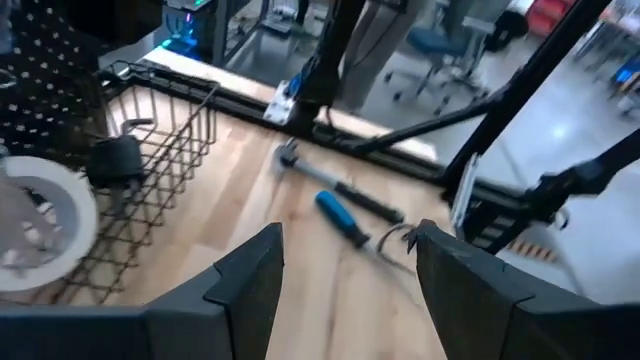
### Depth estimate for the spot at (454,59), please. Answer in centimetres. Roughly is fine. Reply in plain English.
The camera is separated from the spot at (454,59) by 289 cm.

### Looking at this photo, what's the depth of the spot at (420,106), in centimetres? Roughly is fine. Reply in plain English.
The spot at (420,106) is at a depth of 310 cm.

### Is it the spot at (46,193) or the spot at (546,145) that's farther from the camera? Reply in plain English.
Comparing the spot at (46,193) with the spot at (546,145), the object at greater depth is the spot at (546,145).

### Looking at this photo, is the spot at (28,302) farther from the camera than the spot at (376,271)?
No.

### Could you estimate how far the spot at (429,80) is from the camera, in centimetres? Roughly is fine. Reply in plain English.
The spot at (429,80) appears at a camera distance of 332 cm.

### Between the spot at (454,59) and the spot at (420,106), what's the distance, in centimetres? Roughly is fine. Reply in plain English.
The Euclidean distance from the spot at (454,59) to the spot at (420,106) measures 49 cm.

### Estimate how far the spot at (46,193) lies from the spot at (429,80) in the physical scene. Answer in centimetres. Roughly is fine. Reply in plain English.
The direct distance between the spot at (429,80) and the spot at (46,193) works out to 347 cm.

